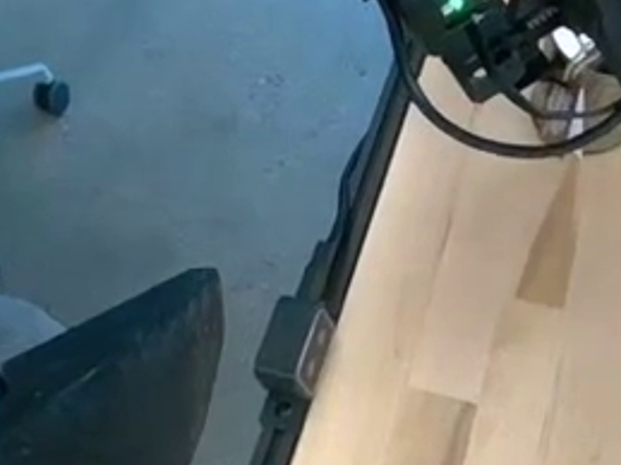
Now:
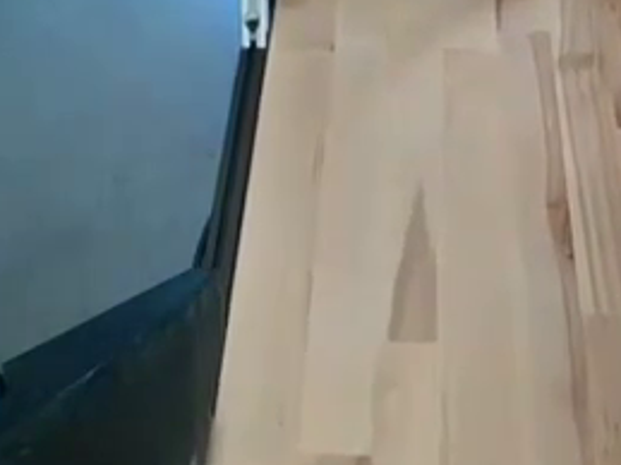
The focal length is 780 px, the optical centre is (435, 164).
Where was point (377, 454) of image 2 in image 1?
[483, 404]
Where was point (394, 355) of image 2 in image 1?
[517, 313]
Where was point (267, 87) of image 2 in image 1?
hidden
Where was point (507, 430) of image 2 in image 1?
[616, 414]
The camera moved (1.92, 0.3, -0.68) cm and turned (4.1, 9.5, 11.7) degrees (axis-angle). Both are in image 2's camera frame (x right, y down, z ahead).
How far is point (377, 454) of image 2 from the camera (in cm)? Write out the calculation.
Match in image 1: (483, 404)
Lens distortion: small
With the camera's turn undone = (483, 404) rotated by (-4.1, -9.5, -11.7) degrees = (409, 464)
Disparity in x = 409 - 377 = 32 px
Pixels from centre = 409 - 435 = -26 px
Depth = (focal length * move right - pixels from centre * move ahead) / disparity = (780 * 1.92 - (-26) * (-0.68)) / 32 = (1497.6 - 17.68) / 32 = 1479.92 / 32 = 46.2 cm
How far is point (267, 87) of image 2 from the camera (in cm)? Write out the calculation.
Match in image 1: hidden, so can't triangulate
Estimated depth ~ 61.2 cm
